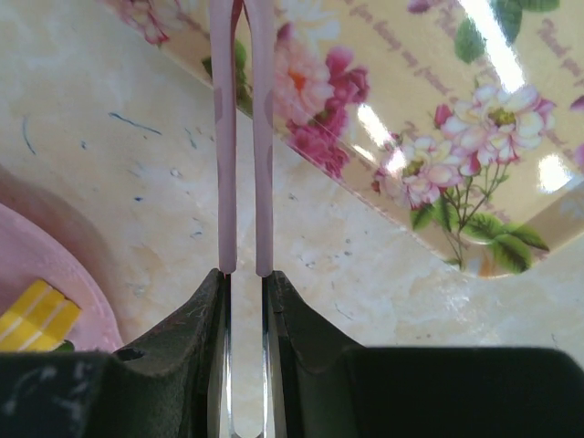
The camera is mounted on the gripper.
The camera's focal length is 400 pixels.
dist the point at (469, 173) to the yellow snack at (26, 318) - 23 cm.
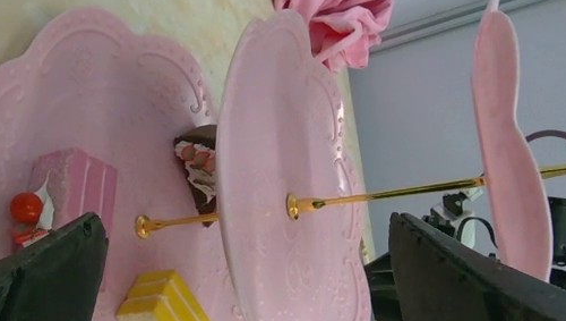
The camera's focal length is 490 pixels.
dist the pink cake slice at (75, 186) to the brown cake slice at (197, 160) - 12 cm.
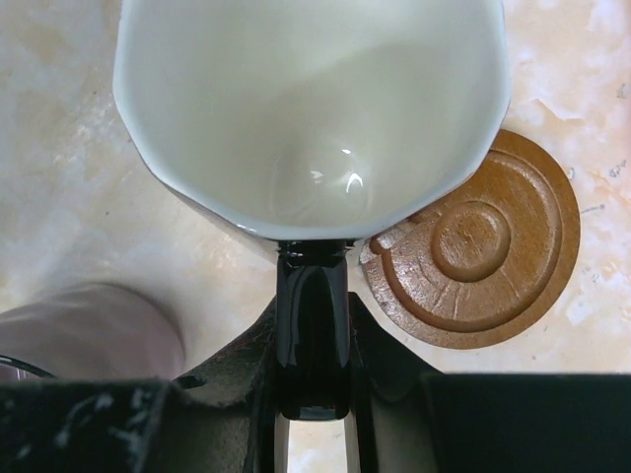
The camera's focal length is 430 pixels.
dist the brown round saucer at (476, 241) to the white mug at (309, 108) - 11 cm.
